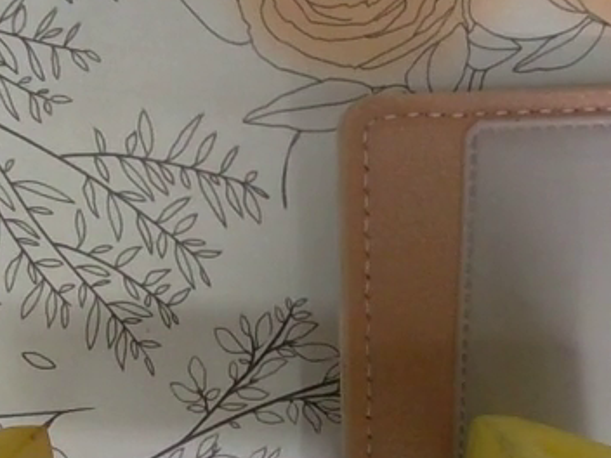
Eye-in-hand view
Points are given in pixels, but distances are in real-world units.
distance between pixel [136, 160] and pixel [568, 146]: 6.5 cm
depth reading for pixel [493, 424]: 9.0 cm
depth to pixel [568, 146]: 10.0 cm
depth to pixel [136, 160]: 10.5 cm
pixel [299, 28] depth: 10.2 cm
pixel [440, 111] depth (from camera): 10.0 cm
